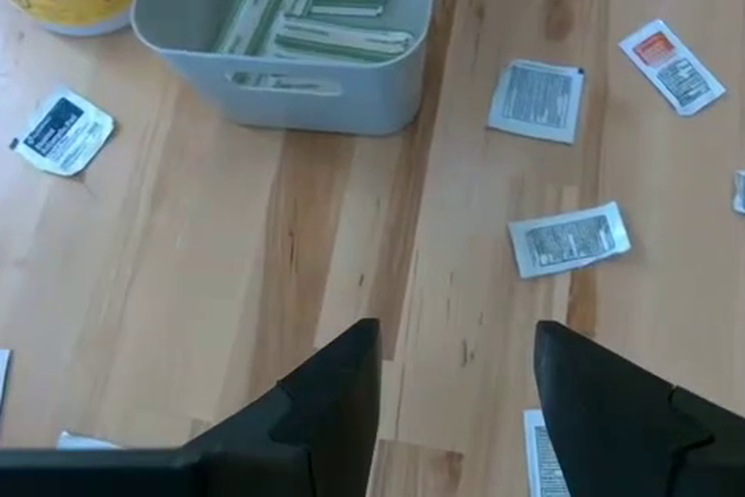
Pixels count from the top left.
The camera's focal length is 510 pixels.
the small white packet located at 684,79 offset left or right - 0.147 metres to the right
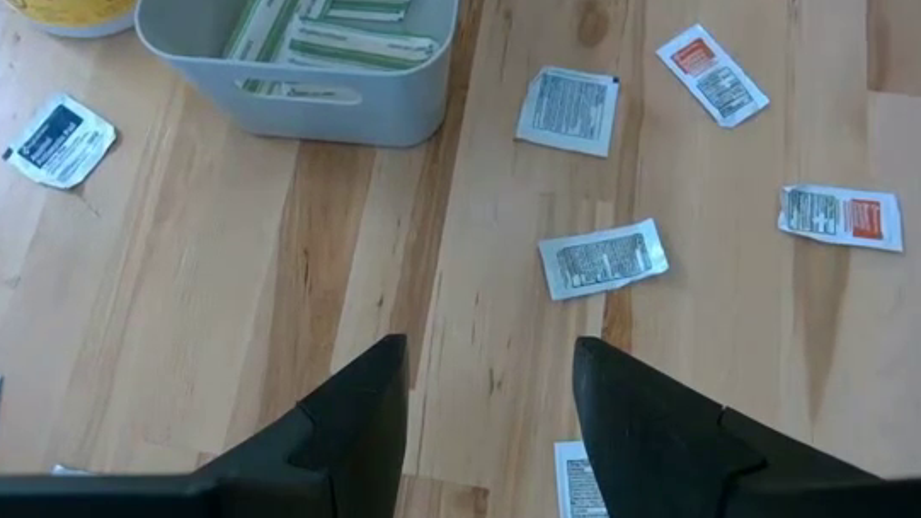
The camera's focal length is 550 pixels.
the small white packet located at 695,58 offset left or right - 0.130 metres to the right
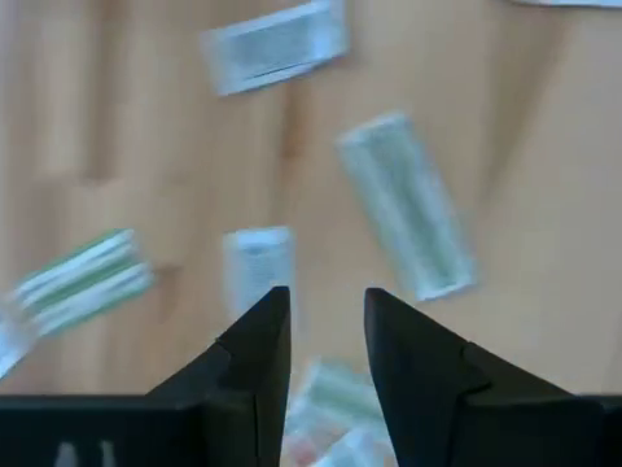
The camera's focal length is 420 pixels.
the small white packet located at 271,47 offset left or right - 0.021 metres to the left
